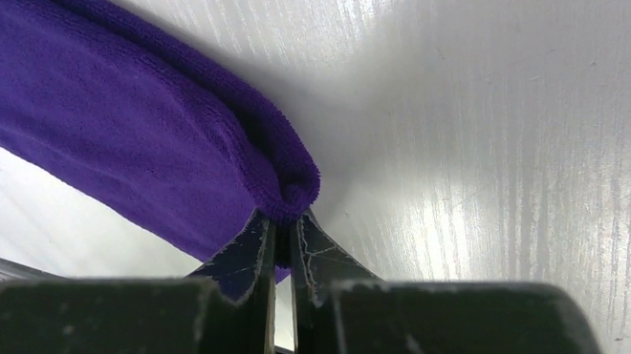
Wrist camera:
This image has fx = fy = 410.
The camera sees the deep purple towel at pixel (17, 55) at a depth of 17.3 centimetres.
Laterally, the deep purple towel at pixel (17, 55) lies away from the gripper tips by 11.2 centimetres left.
